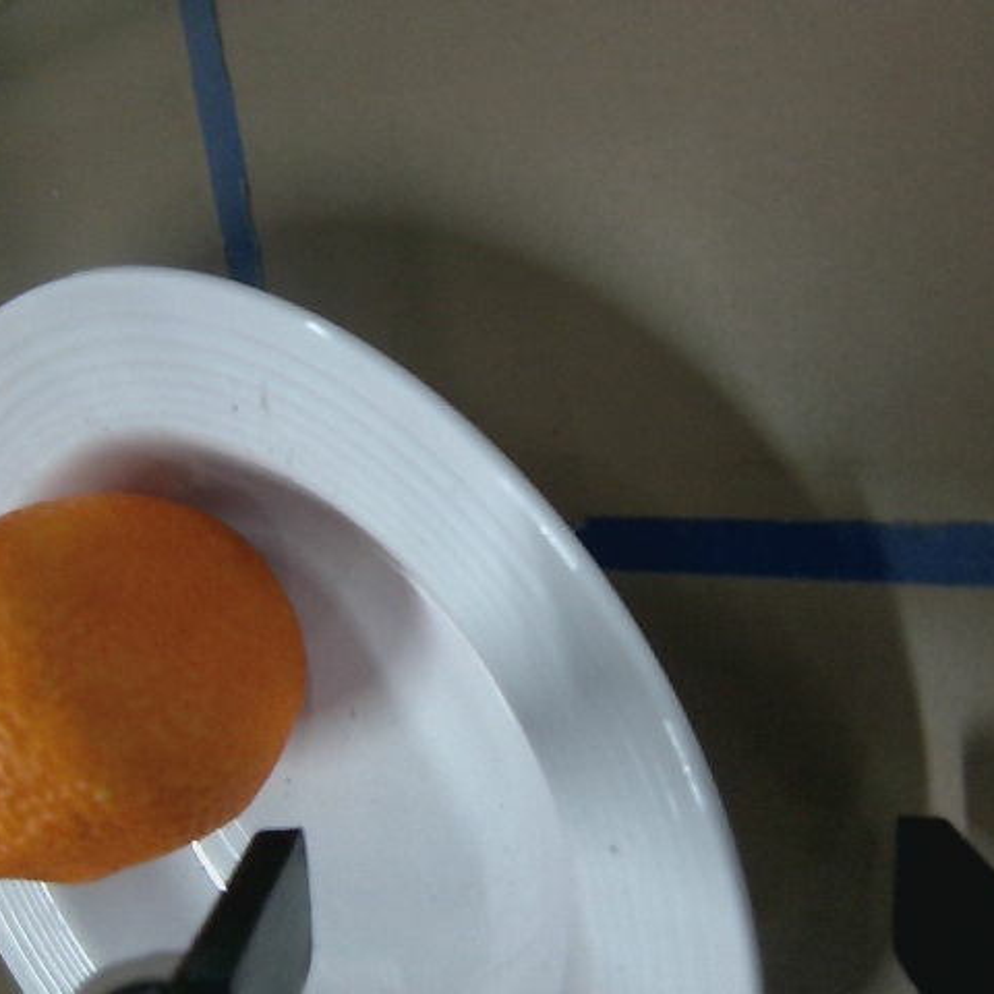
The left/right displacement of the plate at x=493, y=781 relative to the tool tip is 2 centimetres to the left.
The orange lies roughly 8 centimetres from the fingertips.
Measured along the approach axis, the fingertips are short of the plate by 2 centimetres.
